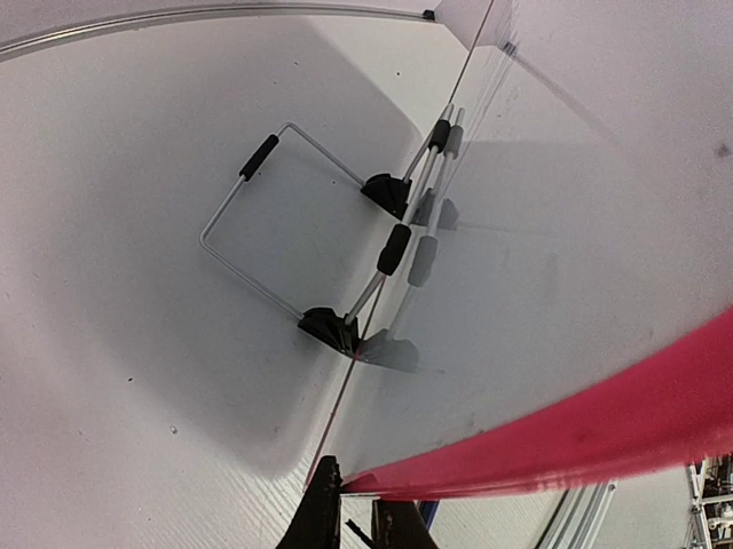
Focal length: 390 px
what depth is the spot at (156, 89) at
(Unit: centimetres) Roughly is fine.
31 cm
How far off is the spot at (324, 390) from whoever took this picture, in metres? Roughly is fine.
0.28 m
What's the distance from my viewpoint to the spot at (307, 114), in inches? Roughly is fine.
15 in
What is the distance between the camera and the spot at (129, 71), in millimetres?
300 mm
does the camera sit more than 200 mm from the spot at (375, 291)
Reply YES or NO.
YES
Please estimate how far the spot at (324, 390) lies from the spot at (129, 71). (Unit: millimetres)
342 mm
